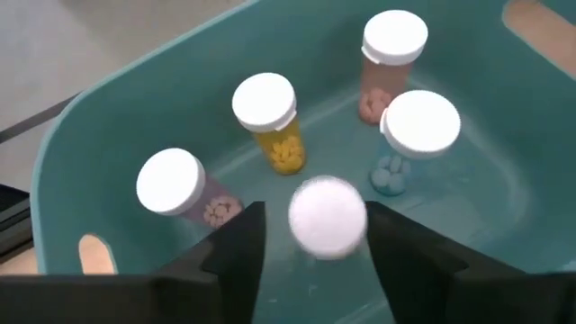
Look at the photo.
### Forward gap along the gripper's pointing direction between gripper tips and the slim pink bottle at (x=394, y=30) (cm)?
3.8 centimetres

### What translation, sideways and vertical only, points the jaws at the white-capped medicine bottle at (x=178, y=192) (cm)?
Left 5.2 centimetres and up 0.9 centimetres

### How far do I shift left or right to line up with the slim pink bottle at (x=394, y=30) (cm)?
Right 3.4 centimetres

